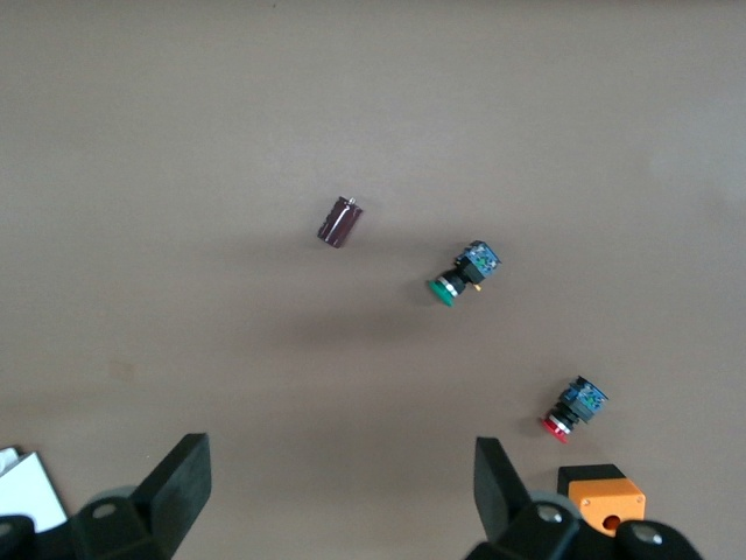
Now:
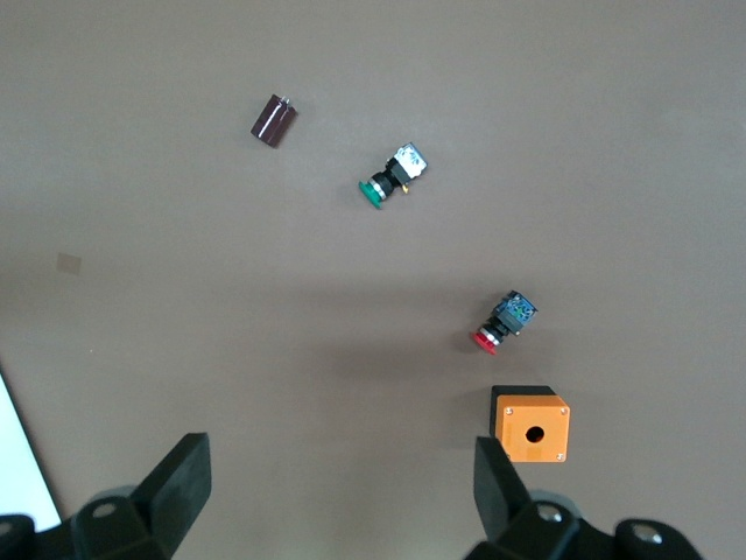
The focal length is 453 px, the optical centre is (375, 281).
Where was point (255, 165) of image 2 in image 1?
[319, 265]
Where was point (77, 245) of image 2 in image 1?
[130, 352]
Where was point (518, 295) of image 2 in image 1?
[587, 383]
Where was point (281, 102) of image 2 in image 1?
[349, 204]
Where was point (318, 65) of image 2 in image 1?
[384, 163]
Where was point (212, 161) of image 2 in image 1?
[274, 262]
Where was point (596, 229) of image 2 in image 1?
[660, 313]
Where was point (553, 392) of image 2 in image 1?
[622, 474]
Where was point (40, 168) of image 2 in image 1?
[88, 275]
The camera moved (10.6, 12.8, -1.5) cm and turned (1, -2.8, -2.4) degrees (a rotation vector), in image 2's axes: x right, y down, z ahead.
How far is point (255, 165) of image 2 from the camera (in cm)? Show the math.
In image 1: (319, 265)
Lens distortion: small
Without the rotation = (319, 265) rotated by (-1, 2.8, 2.4) degrees = (342, 271)
Disparity in y = 271 − 165 = 106 px
Pixels from centre = 271 − 281 = -10 px
Depth = (focal length × move down − pixels from centre × move ahead) ÷ disparity = (453 × 12.8 − (-10) × (-1.5)) ÷ 106 = (5798.4 − 15) ÷ 106 = 5783.4 ÷ 106 = 54.6 cm
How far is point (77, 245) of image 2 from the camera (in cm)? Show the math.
In image 1: (130, 352)
Lens distortion: small
Without the rotation = (130, 352) rotated by (-1, 2.8, 2.4) degrees = (154, 349)
Disparity in y = 349 − 245 = 104 px
Pixels from centre = 349 − 281 = 68 px
Depth = (focal length × move down − pixels from centre × move ahead) ÷ disparity = (453 × 12.8 − 68 × (-1.5)) ÷ 104 = (5798.4 − (-102)) ÷ 104 = 5900.4 ÷ 104 = 56.7 cm
